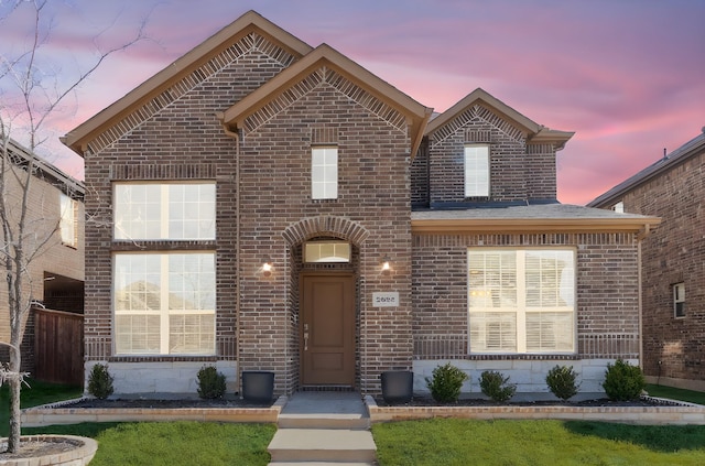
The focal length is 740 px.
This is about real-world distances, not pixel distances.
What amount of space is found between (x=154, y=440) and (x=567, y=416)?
6591mm

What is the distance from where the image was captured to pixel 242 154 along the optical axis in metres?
14.5

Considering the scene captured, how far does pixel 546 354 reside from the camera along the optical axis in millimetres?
14969

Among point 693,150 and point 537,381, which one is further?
point 693,150

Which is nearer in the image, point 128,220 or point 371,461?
point 371,461

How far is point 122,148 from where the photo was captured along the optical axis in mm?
15250

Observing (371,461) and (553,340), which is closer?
(371,461)

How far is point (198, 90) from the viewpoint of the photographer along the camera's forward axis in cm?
1543

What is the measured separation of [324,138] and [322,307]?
12.2ft

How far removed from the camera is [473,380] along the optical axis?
1480 centimetres

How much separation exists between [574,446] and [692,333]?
11007mm

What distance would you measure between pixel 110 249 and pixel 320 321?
4.58m

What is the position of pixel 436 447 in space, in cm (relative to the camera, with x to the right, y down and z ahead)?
(122, 311, 1066)

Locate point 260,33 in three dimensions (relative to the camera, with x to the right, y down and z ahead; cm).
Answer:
(-194, -420, 1552)

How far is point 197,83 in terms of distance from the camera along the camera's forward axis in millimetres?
15445

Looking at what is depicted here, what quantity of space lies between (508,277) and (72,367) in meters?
12.1

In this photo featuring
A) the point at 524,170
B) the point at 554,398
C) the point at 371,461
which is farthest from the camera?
the point at 524,170

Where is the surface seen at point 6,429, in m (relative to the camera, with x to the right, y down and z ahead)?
(-5.97, 3.38, 12.71)

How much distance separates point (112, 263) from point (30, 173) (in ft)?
18.4

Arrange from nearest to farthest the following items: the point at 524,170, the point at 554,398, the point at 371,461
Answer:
1. the point at 371,461
2. the point at 554,398
3. the point at 524,170

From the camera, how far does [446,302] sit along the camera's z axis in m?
15.0

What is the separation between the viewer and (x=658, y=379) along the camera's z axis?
22172mm

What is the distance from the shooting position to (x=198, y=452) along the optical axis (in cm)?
1064
